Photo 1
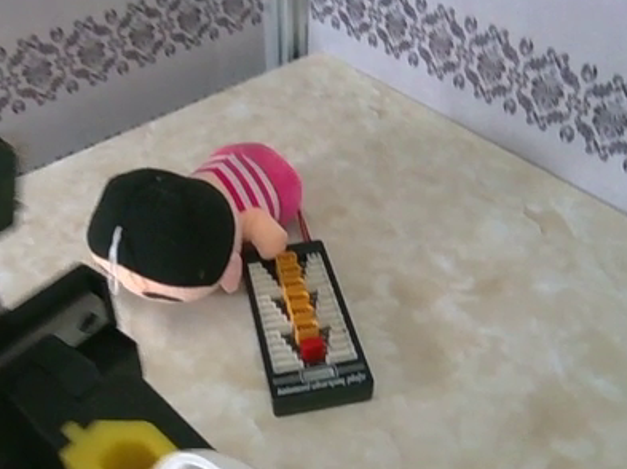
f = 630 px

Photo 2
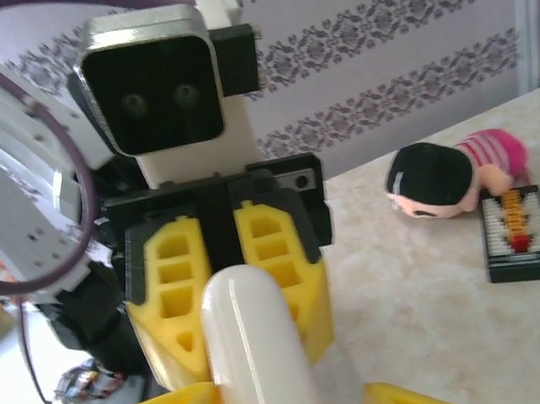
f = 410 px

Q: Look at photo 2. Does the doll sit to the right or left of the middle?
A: right
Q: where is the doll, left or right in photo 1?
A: left
